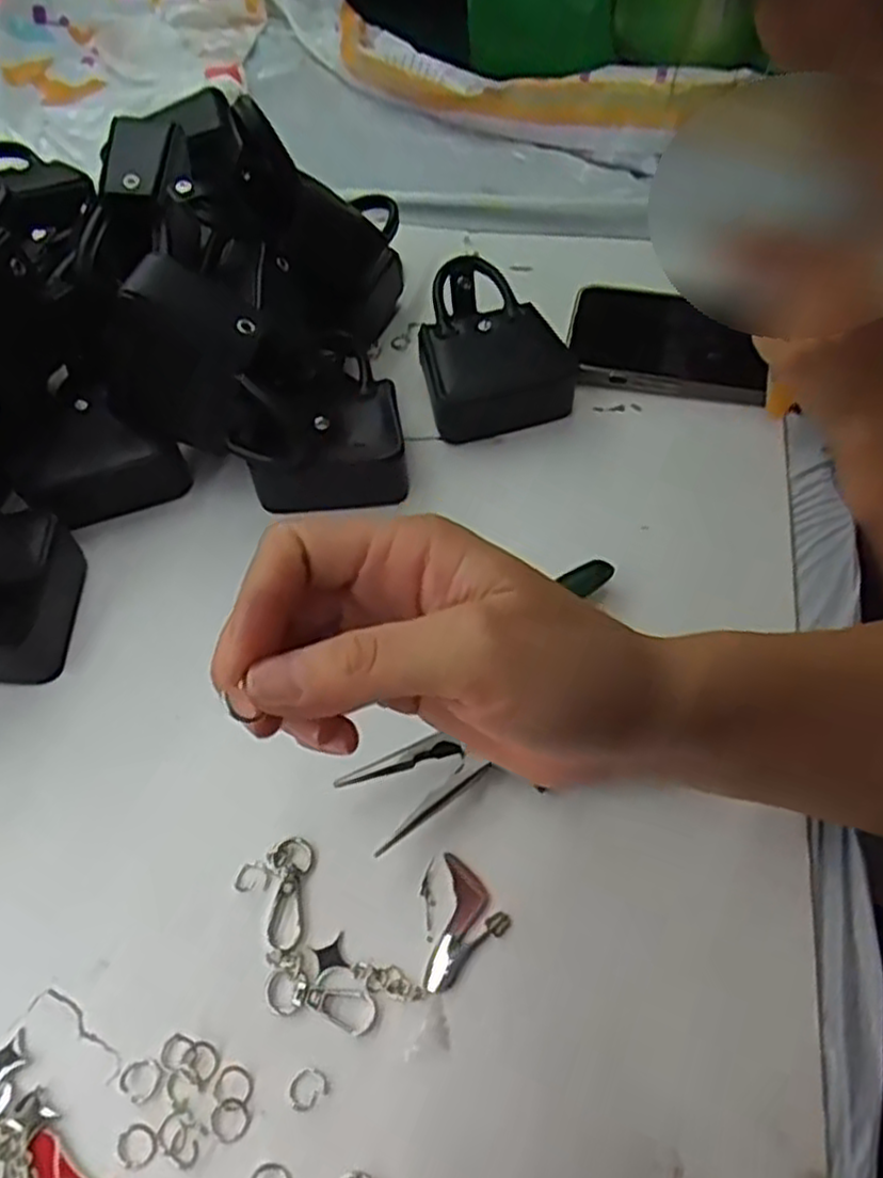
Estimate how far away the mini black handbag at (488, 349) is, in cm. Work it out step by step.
Edge pixels: (475, 255), (475, 441)
Real size ≈ 10.3 cm
Size in the image = 441 - 255 = 186 px
Focal length ≈ 790 px
Depth = focal length · real size / size in the image = 790 · 10.3 / 186 = 43.7 cm
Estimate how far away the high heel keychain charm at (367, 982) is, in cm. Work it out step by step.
Edge pixels: (264, 923), (512, 922)
Real size ≈ 9.0 cm
Size in the image = √((512 - 264)² + (923 - 922)²) = 248 px
Depth = focal length · real size / size in the image = 790 · 9.0 / 248 = 28.7 cm
